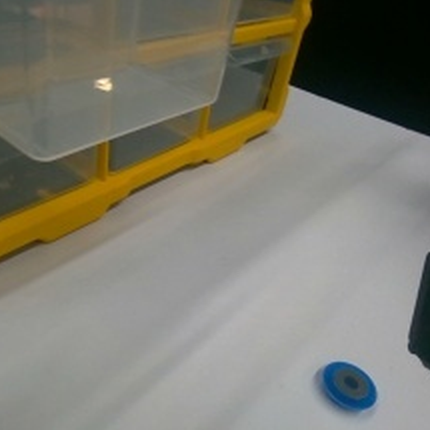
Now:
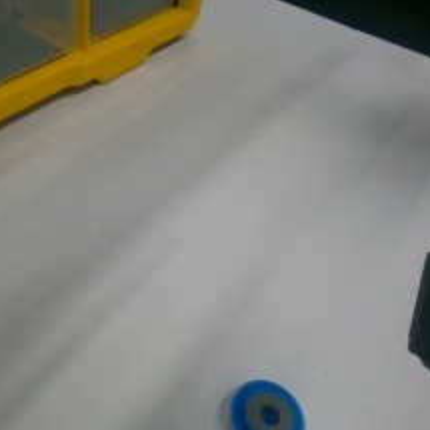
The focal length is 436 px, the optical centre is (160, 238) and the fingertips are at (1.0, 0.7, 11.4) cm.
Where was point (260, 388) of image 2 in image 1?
[342, 366]
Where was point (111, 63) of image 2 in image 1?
[218, 148]
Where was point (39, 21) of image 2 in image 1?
[176, 119]
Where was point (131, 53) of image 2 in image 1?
[232, 142]
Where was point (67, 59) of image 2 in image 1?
[190, 144]
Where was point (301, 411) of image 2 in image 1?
[372, 381]
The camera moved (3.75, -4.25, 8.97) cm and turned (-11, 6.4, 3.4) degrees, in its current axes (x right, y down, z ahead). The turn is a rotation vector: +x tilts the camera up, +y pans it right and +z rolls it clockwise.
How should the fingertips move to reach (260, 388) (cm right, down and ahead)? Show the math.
Match in image 1: (342, 366)
Lens distortion: small
Corrected for the turn = (342, 366) rotated by (11, -6.4, -3.4) degrees = (286, 267)
Shift in y = 267 - 388 = -121 px
Pixels from centre = 267 - 238 = 29 px
Depth = (focal length * move down - pixels from centre * move ahead) / shift = (436 * (-4.25) - 29 * 8.97) / (-121) = (-1853 - 260.13) / (-121) = -2113.13 / (-121) = 17.5 cm
Right of the camera = (x - centre x) * depth / focal length = (260 - 160) * 17.5 / 436 = 4.0 cm
Down from the camera = (y - centre y) * depth / focal length = (388 - 238) * 17.5 / 436 = 6.0 cm
From the fingertips = (right, down, depth) - fingertips = (4.0, 6.0, 17.5) - (1.0, 0.7, 11.4) = (3.0, 5.3, 6.1) cm
Between the fingers? no
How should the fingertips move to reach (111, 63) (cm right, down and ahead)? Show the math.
Match in image 1: (218, 148)
Lens distortion: small
Corrected for the turn = (218, 148) rotated by (11, -6.4, -3.4) degrees = (163, 55)
Shift in x = 163 - 111 = 52 px
Pixels from centre = 163 - 160 = 3 px
Depth = (focal length * move right - pixels from centre * move ahead) / shift = (436 * 3.75 - 3 * 8.97) / 52 = (1635 - 26.91) / 52 = 1608.09 / 52 = 30.9 cm
Right of the camera = (x - centre x) * depth / focal length = (111 - 160) * 30.9 / 436 = -3.5 cm
Down from the camera = (y - centre y) * depth / focal length = (63 - 238) * 30.9 / 436 = -12.4 cm
From the fingertips = (right, down, depth) - fingertips = (-3.5, -12.4, 30.9) - (1.0, 0.7, 11.4) = (-4.5, -13.1, 19.5) cm
Between the fingers? no
